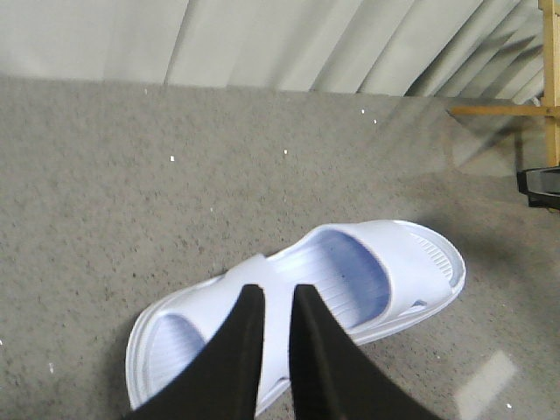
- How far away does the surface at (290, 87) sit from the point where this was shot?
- 26.0 inches
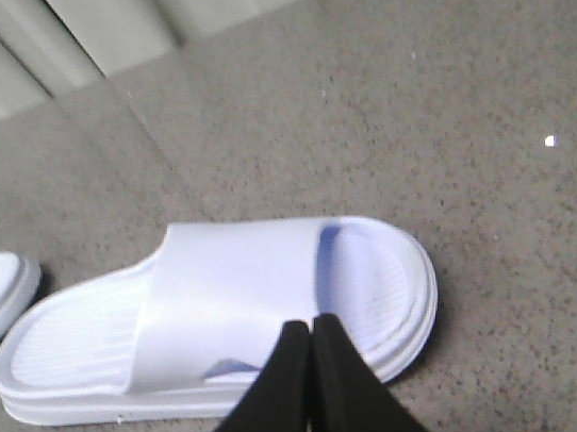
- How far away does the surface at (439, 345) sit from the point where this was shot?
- 8.9 inches
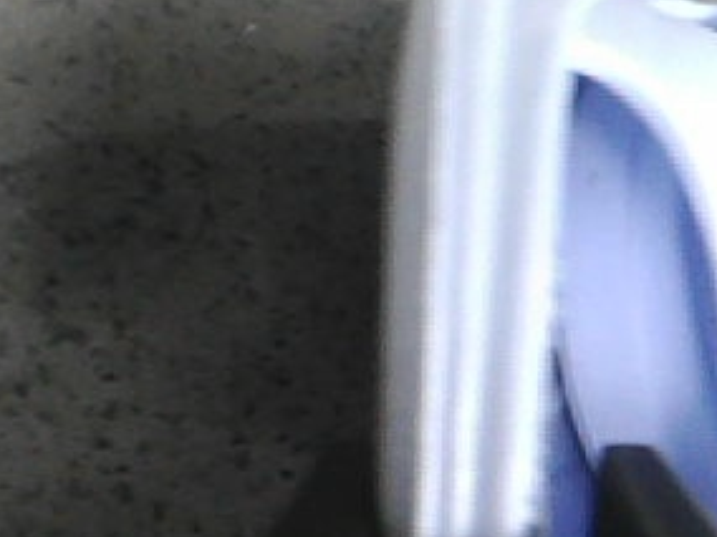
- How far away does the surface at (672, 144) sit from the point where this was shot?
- 5.2 inches
